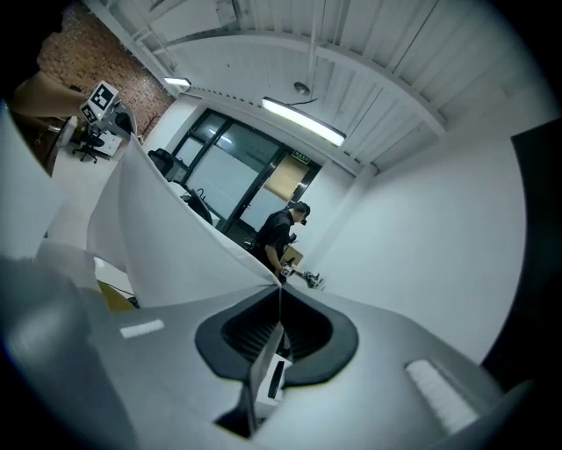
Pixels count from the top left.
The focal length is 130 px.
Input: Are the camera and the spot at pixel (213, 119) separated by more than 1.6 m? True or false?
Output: True
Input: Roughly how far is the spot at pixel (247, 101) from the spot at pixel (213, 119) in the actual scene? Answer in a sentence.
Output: It comes to 1.22 m.
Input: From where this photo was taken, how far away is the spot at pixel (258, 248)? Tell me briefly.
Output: 1.24 m or so.
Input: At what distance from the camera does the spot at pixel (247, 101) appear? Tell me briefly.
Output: Approximately 2.23 m.
